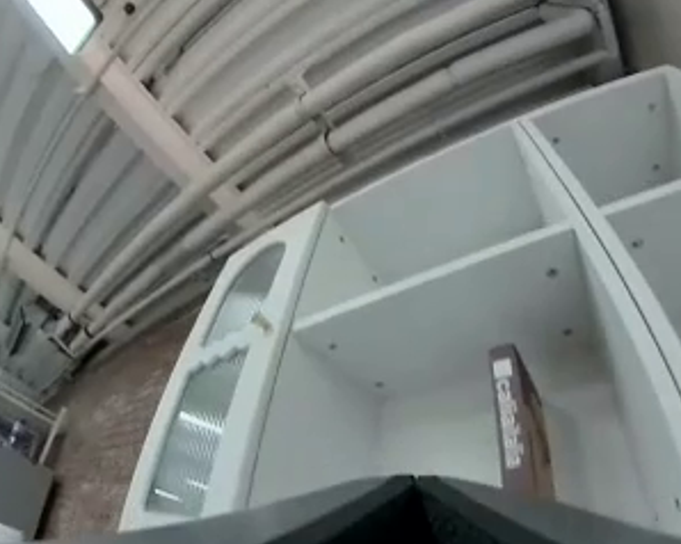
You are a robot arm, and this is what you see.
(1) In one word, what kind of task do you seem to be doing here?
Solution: Shelving
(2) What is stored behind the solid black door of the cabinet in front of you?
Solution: The door is white with glass panes, not solid black.
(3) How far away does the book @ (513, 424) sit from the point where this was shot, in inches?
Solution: Roughly 11.1 inches
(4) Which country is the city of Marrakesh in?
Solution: Morocco
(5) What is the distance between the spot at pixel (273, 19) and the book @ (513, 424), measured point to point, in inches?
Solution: Roughly 62.9 inches
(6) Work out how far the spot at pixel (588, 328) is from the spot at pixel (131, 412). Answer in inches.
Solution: Roughly 73.0 inches
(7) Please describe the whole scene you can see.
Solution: I'm looking up at a white cabinet with open shelves and a door with glass panes standing open. A dark, box-like item with pale lettering on its spine stands on a lower shelf, and the other visible shelves look empty. Overhead is a pale ceiling crossed by pipes and beams, with a brick wall off to the left.
